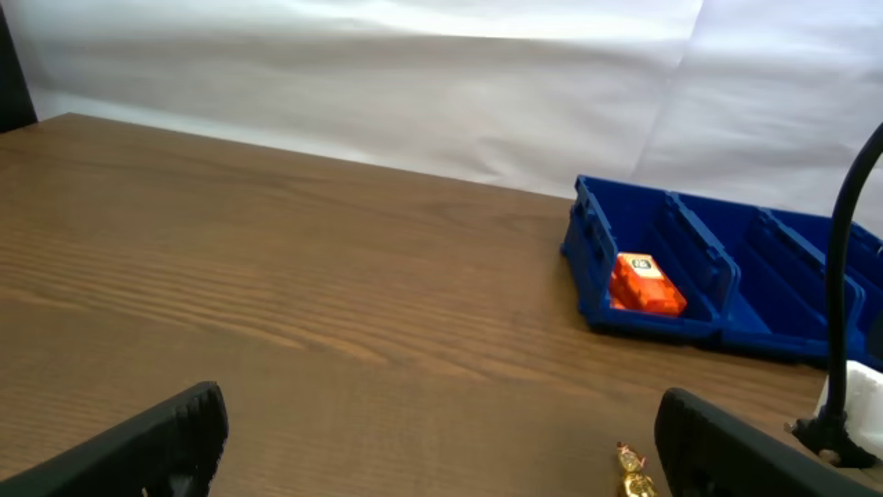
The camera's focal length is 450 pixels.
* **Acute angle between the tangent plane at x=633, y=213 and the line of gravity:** 3°
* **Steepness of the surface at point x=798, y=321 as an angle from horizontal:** 88°
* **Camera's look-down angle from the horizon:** 32°
